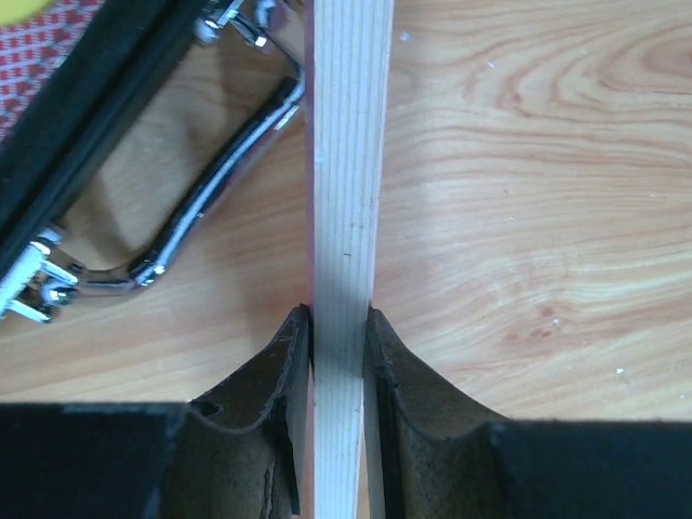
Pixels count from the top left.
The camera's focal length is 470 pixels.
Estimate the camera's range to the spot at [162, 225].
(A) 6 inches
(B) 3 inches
A
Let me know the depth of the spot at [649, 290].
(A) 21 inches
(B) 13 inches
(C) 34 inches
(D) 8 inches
D
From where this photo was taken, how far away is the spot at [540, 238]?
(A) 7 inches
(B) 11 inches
A
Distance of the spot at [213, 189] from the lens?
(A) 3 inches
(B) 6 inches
B
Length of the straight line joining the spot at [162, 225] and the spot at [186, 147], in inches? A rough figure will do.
1 inch
